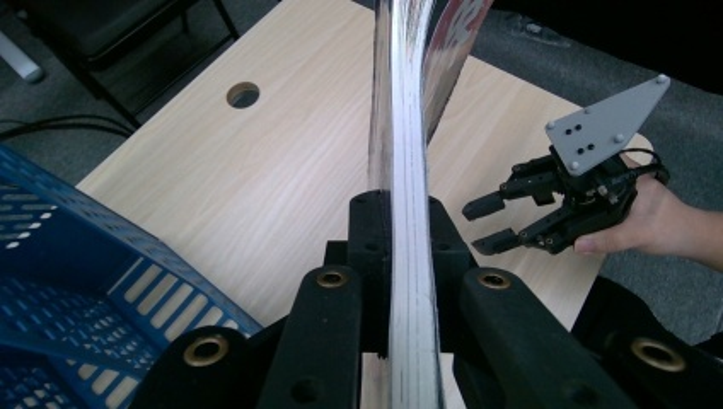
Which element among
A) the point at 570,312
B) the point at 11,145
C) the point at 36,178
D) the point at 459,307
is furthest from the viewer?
the point at 11,145

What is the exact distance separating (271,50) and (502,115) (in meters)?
0.362

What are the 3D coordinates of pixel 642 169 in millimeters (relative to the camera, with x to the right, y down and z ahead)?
(215, -27, 281)

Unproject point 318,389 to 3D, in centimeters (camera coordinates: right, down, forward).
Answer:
(-0.6, 2.5, 5.0)

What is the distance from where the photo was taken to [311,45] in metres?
0.579

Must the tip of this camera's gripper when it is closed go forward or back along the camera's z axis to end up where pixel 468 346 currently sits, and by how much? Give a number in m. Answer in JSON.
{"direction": "back", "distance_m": 0.038}

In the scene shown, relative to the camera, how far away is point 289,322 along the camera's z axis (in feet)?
0.204

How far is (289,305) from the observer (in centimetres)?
41.6

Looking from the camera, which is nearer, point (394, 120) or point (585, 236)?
point (394, 120)

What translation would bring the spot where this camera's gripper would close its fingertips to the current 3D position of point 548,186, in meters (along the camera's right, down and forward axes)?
(0.164, -0.024, 0.229)

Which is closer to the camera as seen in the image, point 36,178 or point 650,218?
point 36,178

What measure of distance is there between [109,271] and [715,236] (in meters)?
0.600

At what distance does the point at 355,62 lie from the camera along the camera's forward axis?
22.08 inches

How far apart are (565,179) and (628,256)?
0.970 m

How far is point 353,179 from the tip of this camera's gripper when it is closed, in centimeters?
36.8

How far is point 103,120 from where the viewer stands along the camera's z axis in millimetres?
1369

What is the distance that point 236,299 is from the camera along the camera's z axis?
0.422 m

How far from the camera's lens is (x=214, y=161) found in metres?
0.499

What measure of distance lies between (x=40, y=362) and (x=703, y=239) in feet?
2.125

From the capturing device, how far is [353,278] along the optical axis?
0.076m

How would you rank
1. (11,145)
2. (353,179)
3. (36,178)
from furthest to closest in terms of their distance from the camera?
(11,145) > (353,179) > (36,178)

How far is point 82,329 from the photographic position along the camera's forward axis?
31.1 centimetres

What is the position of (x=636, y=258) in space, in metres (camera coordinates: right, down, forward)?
(0.792, 0.153, 1.055)

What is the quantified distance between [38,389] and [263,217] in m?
0.275

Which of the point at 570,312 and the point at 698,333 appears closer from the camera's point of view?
the point at 570,312

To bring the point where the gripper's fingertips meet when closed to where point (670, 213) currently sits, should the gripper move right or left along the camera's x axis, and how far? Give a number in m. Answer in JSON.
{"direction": "right", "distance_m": 0.245}

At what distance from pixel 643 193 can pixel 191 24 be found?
5.692ft
